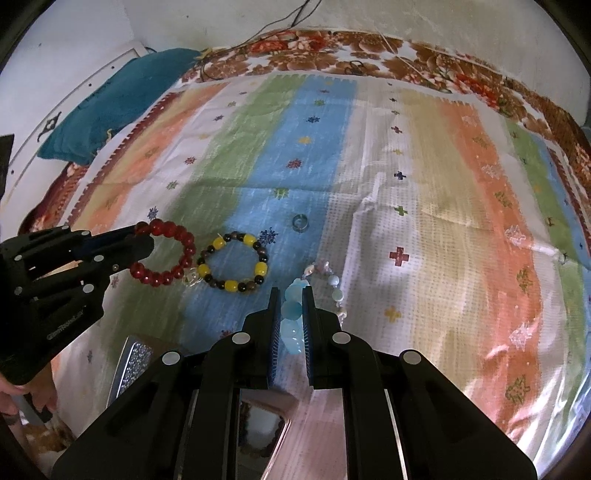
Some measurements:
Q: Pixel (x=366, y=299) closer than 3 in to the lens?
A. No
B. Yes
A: A
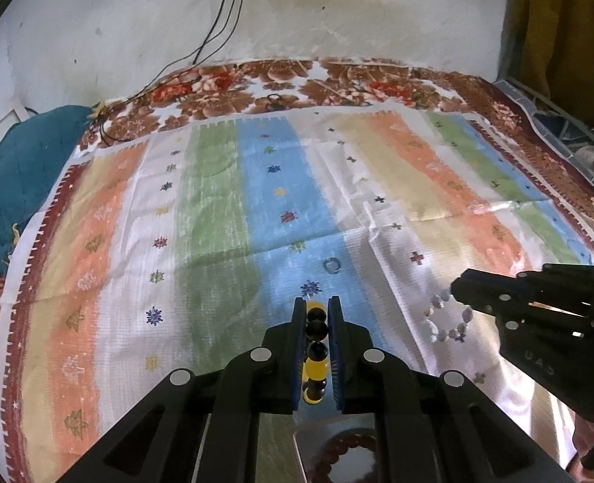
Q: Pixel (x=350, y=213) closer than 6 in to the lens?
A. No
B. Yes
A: A
